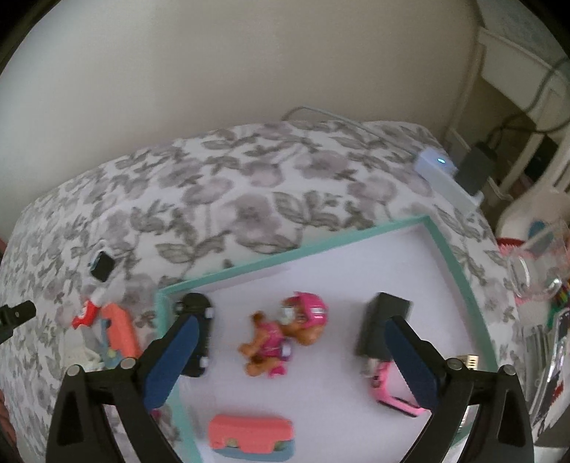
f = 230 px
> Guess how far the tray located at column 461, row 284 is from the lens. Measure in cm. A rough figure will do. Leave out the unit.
18
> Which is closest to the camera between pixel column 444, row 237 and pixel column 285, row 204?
pixel column 444, row 237
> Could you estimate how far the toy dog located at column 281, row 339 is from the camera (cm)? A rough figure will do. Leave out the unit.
16
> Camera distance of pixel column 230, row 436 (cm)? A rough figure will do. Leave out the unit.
12
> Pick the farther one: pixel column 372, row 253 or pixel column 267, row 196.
pixel column 267, row 196
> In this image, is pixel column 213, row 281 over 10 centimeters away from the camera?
Yes.
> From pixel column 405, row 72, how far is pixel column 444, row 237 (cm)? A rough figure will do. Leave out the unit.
34
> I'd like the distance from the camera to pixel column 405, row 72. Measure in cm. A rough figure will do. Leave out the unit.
31
